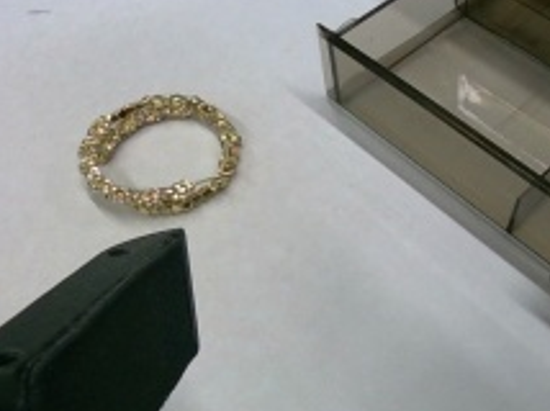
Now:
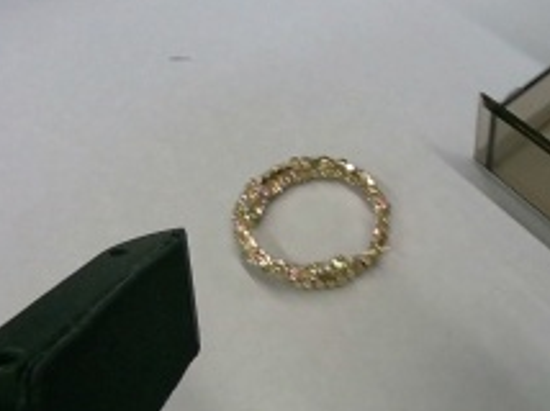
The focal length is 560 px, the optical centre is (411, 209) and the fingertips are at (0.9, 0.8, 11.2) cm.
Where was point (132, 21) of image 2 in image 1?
out of view
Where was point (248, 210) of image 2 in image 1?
[95, 144]
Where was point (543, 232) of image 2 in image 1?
[389, 158]
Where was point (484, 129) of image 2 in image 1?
[327, 62]
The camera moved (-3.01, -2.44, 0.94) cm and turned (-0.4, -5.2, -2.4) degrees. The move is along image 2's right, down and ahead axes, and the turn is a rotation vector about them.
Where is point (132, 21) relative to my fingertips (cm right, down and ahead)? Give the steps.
In image 1: out of view, so can't triangulate
Estimated depth: about 22.7 cm
Right of the camera = (x - centre x) * depth / focal length = (132 - 411) * 22.7 / 560 = -11.3 cm
Down from the camera = (y - centre y) * depth / focal length = (21 - 209) * 22.7 / 560 = -7.6 cm
From the fingertips = (right, down, depth) - fingertips = (-11.3, -7.6, 22.7) - (0.9, 0.8, 11.2) = (-12.2, -8.4, 11.5) cm
Between the fingers? no
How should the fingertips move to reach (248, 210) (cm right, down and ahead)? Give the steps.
In image 1: (95, 144)
Lens distortion: small
Corrected for the turn = (95, 144) rotated by (0.4, 5.2, 2.4) degrees = (162, 131)
Parallax in x = 162 - 248 = -86 px
Pixels from centre = 162 - 411 = -249 px
Depth = (focal length * move right - pixels from centre * move ahead) / parallax = (560 * (-3.01) - (-249) * 0.94) / (-86) = (-1685.6 - (-234.06)) / (-86) = -1451.54 / (-86) = 16.9 cm
Right of the camera = (x - centre x) * depth / focal length = (248 - 411) * 16.9 / 560 = -4.9 cm
Down from the camera = (y - centre y) * depth / focal length = (210 - 209) * 16.9 / 560 = 0.0 cm
From the fingertips = (right, down, depth) - fingertips = (-4.9, 0.0, 16.9) - (0.9, 0.8, 11.2) = (-5.8, -0.8, 5.7) cm
Between the fingers? no
